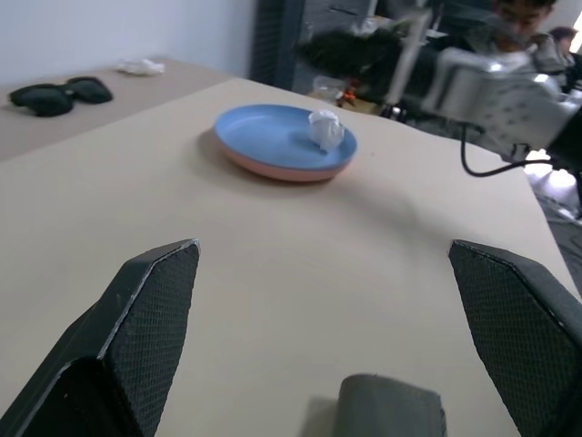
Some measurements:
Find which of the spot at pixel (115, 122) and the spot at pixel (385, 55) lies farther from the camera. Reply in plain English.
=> The spot at pixel (115, 122) lies farther out.
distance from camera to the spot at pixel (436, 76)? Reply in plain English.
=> Depth: 328 mm.
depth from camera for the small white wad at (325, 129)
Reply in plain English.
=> Depth: 496 mm.
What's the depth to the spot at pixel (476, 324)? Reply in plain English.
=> I'd say 88 mm.
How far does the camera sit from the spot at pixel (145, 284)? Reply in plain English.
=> Looks like 70 mm.
